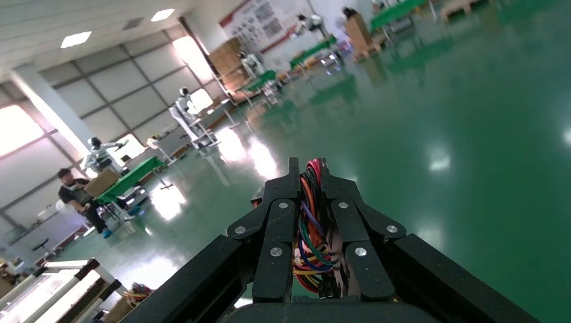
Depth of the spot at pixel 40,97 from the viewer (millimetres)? 4912 millimetres
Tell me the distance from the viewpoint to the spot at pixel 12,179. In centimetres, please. 479.8 centimetres
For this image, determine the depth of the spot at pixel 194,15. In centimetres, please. 734.5 centimetres
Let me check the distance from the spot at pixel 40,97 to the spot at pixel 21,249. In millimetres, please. 2523 millimetres
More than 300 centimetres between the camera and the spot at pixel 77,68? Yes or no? Yes
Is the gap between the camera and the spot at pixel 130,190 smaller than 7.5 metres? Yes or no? Yes
